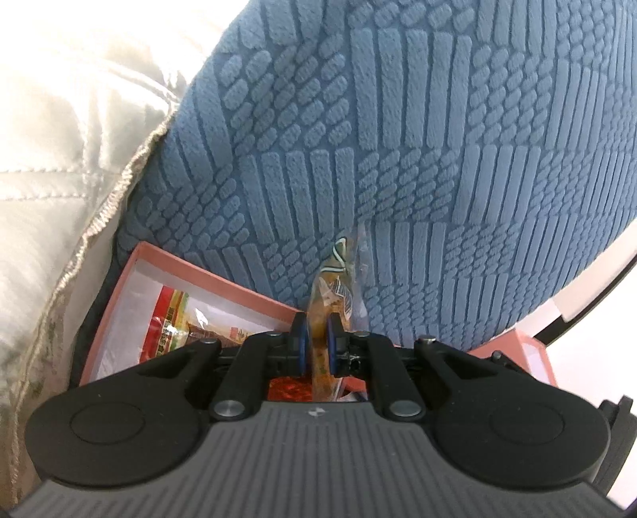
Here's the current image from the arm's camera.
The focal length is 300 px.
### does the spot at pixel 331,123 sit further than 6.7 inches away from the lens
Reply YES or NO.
NO

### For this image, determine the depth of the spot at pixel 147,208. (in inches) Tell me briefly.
5.4 inches, roughly.

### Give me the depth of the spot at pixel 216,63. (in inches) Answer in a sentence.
The camera is 3.9 inches from the spot at pixel 216,63.

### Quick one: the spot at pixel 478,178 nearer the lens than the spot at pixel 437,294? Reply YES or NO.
YES

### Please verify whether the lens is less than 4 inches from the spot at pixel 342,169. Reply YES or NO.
NO

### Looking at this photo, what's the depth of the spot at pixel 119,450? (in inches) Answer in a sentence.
The camera is 1.5 inches from the spot at pixel 119,450.

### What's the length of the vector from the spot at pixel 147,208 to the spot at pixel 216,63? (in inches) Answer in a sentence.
My estimate is 3.4 inches.

